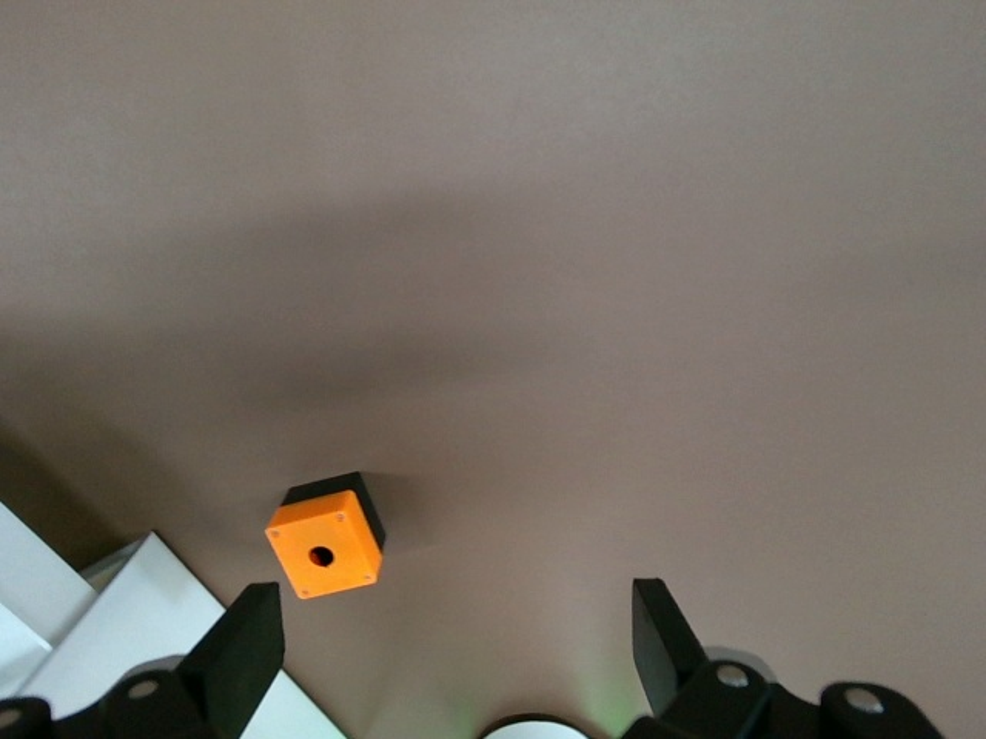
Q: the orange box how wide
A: ~0.094m
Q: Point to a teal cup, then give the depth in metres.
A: no teal cup in view
